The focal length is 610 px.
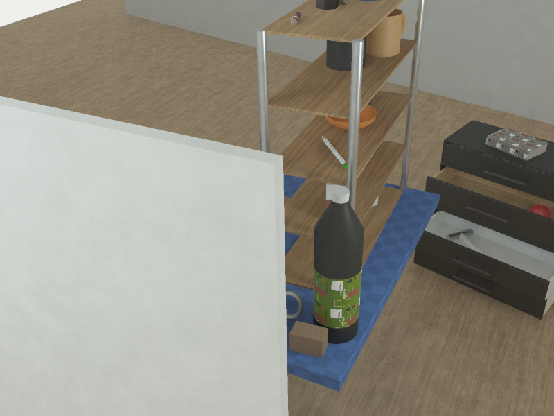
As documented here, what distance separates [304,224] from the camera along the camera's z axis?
1253 millimetres

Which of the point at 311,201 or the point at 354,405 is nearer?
the point at 311,201

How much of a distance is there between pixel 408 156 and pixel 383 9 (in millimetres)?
508

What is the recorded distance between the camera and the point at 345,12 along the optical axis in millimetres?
1119

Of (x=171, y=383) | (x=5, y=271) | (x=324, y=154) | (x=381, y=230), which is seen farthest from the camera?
(x=381, y=230)

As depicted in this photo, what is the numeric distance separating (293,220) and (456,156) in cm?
123.1

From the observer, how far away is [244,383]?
2.602ft

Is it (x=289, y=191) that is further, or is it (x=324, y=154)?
(x=289, y=191)

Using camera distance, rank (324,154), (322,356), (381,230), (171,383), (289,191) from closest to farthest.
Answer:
(171,383)
(322,356)
(324,154)
(381,230)
(289,191)

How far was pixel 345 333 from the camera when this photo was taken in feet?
3.753

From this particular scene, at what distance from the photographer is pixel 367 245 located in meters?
1.414

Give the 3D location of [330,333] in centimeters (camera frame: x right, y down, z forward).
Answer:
(10.1, 23.6, 114.4)

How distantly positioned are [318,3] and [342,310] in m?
0.575

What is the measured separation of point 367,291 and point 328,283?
0.227m

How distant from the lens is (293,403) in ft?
6.247

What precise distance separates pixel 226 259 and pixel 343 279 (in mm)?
423

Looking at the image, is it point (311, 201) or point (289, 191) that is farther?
point (289, 191)

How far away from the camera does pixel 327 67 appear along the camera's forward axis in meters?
1.265

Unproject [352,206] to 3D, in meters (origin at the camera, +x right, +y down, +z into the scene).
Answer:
(0.141, -0.003, 1.132)

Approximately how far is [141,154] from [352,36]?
1.563ft

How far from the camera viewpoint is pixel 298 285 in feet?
4.261

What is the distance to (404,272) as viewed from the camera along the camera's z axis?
8.033 feet

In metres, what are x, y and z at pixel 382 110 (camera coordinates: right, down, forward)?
(0.244, -0.225, 1.404)
